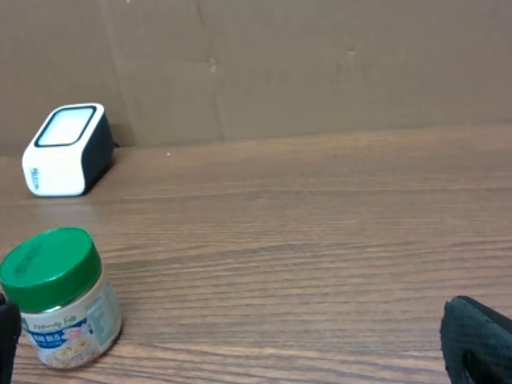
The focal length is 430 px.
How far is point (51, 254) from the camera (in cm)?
30.3
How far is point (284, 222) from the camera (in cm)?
43.9
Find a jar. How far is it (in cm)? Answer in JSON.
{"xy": [53, 279], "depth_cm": 27.8}
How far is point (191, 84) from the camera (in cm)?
63.1
